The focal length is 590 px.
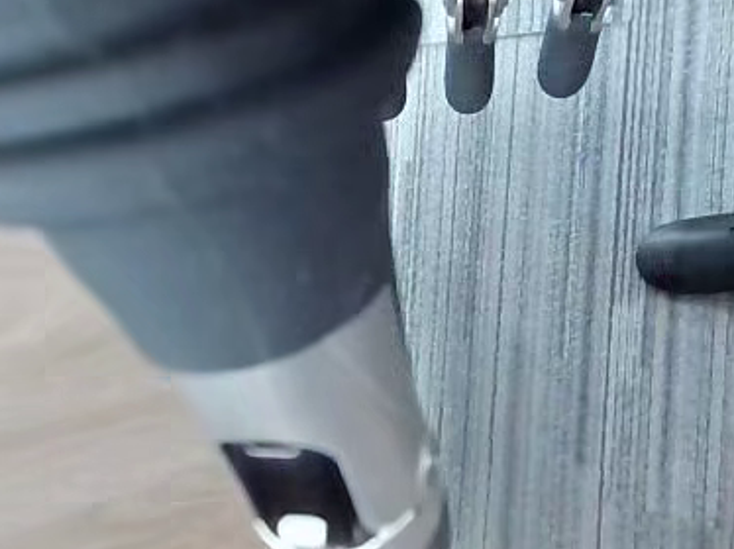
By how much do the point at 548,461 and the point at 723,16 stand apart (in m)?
0.464

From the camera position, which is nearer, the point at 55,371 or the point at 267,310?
the point at 267,310

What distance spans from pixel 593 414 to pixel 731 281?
0.600 ft

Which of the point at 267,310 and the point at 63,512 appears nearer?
the point at 267,310

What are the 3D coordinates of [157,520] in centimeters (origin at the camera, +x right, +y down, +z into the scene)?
(-13.7, 16.2, 41.0)

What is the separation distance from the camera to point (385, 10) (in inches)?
1.96

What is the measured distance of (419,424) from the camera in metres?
0.071

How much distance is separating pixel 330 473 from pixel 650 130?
1.921 ft

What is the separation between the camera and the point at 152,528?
0.405 meters

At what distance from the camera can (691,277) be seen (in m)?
0.525

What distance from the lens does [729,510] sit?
0.525 metres

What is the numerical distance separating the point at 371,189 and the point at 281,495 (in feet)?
0.113

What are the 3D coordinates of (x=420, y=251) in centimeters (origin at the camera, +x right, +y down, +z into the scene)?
(6.2, -2.7, 68.3)

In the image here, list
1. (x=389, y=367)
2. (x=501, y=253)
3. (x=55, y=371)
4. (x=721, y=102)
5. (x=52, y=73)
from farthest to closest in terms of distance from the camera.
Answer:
1. (x=501, y=253)
2. (x=721, y=102)
3. (x=55, y=371)
4. (x=389, y=367)
5. (x=52, y=73)

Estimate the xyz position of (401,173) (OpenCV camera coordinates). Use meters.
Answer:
(0.040, -0.121, 0.697)

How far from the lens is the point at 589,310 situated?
586 millimetres

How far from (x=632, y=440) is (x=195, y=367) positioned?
0.596 meters

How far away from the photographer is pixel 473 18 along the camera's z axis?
0.141 m

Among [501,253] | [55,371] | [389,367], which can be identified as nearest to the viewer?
[389,367]

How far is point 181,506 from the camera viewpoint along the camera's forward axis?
1.400 feet

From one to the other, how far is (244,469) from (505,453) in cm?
61.3

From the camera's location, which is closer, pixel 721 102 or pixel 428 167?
pixel 721 102

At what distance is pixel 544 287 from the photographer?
609 mm
